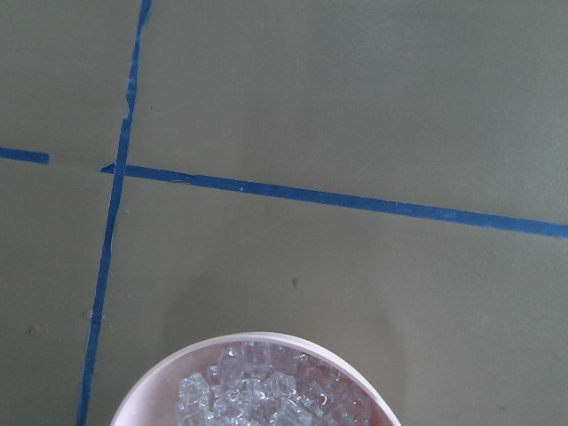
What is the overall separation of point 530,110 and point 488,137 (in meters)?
0.036

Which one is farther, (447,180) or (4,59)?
(4,59)

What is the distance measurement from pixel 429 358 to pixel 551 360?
0.089m

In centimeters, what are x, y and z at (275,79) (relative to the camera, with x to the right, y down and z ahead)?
(-0.8, -11.1, 34.5)

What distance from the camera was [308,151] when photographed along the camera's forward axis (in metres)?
0.339

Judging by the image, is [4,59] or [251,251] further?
[4,59]

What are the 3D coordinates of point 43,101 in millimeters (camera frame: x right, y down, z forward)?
(-224, -102, 380)

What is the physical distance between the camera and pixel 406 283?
0.325m

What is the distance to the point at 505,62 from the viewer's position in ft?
1.038

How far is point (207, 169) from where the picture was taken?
13.90 inches

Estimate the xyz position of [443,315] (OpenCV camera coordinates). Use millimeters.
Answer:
(123, 81, 319)

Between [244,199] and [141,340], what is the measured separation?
15.4 cm

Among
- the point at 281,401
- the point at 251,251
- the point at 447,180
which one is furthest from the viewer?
the point at 251,251

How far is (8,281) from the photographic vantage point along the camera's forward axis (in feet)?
1.255

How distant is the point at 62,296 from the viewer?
1.224ft

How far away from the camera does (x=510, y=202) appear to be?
31.3 cm

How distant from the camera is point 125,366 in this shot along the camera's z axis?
0.361m

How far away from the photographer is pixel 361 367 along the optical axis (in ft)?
1.077

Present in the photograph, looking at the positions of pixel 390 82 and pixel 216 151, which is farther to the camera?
pixel 216 151

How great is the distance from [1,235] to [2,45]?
18.2cm

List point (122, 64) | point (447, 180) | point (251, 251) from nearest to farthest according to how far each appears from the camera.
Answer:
1. point (447, 180)
2. point (251, 251)
3. point (122, 64)

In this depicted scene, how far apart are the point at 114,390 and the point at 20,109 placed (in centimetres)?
27.3

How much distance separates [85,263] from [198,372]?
0.150m
